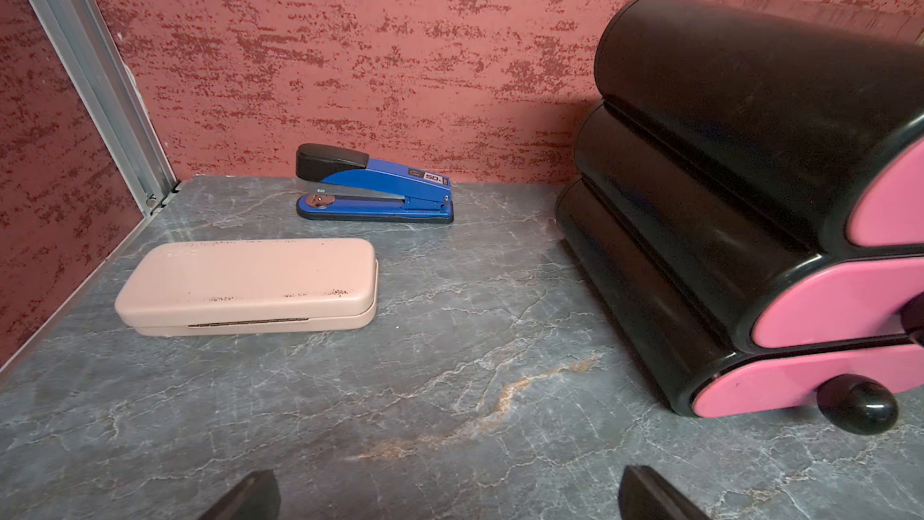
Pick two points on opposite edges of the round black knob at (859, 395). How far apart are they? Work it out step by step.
True span ~ 2.9 cm
Edges: (850, 431), (864, 376)
Apparent span = sqrt((864 - 850)**2 + (431 - 376)**2) = 57 px
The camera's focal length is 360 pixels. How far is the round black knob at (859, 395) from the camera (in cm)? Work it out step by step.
Depth = focal length * true span / apparent span = 360 * 2.9 / 57 = 18.3 cm
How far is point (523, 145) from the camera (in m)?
0.443
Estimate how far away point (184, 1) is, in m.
0.332
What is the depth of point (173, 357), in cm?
23.6
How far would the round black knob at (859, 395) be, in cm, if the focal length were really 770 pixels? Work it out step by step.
Depth = focal length * true span / apparent span = 770 * 2.9 / 57 = 39.2 cm
